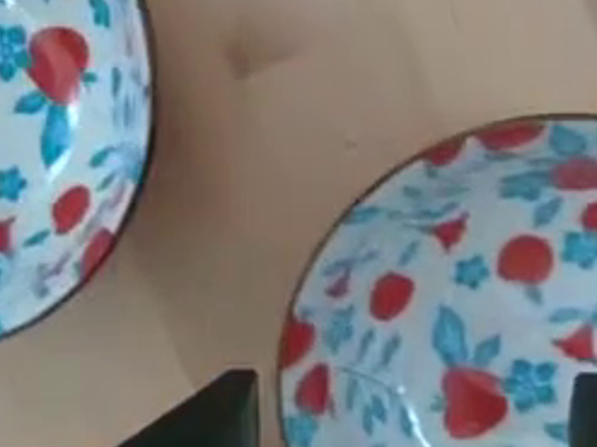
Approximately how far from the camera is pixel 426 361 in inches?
8.46

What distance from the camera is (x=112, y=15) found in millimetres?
198

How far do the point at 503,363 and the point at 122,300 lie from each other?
11.2 centimetres

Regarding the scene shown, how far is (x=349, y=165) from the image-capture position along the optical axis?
0.220 meters

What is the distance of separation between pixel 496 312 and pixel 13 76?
147 mm

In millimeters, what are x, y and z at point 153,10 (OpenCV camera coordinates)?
(-39, -58, 224)

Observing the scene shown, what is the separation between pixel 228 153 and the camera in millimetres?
225

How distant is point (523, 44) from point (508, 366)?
0.288 feet

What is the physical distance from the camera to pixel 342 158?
220 millimetres

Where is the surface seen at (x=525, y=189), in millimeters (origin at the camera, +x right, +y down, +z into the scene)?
(60, -9, 205)

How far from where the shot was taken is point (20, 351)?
23.8 cm

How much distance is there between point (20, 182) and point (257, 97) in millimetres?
69

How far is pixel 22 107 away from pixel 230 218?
2.49 inches

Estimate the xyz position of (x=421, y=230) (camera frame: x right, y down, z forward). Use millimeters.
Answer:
(33, 2, 206)

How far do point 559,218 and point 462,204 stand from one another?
2.7cm

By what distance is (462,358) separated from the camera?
8.47 inches

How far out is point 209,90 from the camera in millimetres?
224

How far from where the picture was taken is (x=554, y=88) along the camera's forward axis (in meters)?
0.210
